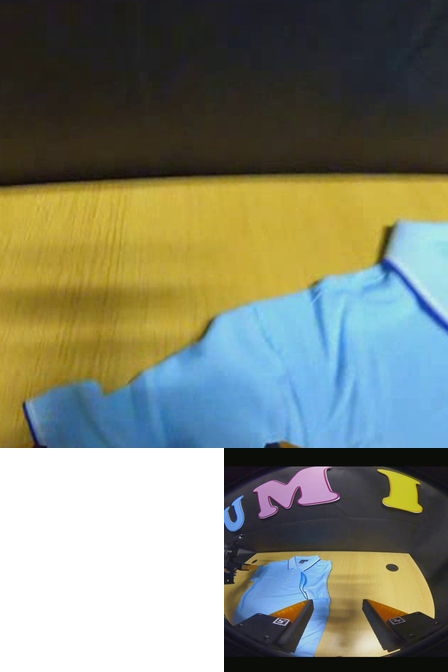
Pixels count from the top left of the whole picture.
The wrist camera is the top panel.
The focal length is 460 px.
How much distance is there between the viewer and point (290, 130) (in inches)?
11.65

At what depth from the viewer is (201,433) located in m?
0.189

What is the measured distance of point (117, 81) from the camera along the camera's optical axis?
23.6 centimetres

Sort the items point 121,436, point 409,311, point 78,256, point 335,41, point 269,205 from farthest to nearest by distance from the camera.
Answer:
point 269,205, point 78,256, point 409,311, point 335,41, point 121,436

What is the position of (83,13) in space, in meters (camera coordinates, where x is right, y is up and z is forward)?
(-0.063, 0.115, 0.188)

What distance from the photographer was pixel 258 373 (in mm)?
213

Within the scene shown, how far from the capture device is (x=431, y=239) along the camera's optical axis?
0.984 feet

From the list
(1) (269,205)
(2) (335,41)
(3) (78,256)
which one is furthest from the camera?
(1) (269,205)

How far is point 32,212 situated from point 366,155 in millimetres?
254

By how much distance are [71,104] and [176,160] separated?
9.3cm

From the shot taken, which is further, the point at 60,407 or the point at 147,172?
the point at 147,172

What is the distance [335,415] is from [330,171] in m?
0.218

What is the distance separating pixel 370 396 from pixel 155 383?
0.356 ft

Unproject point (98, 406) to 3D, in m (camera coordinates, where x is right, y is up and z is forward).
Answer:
(-0.057, -0.097, 0.193)

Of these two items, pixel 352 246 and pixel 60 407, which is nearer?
pixel 60 407

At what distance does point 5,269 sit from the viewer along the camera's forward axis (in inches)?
10.67

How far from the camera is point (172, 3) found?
0.190m

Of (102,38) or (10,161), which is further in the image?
(10,161)

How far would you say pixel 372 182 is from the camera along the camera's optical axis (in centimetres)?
36.1

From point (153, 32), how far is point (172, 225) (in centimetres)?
15.1

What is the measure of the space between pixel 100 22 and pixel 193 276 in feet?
0.563

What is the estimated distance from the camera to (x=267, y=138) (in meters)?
0.304

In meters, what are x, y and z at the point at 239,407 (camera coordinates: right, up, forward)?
(0.009, -0.097, 0.199)
